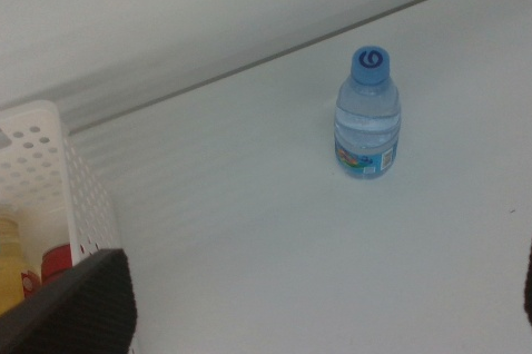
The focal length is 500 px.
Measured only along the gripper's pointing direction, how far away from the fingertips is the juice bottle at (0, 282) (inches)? Something like 11.0in.
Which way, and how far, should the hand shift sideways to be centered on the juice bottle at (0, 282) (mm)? Best guess: 278mm to the left.
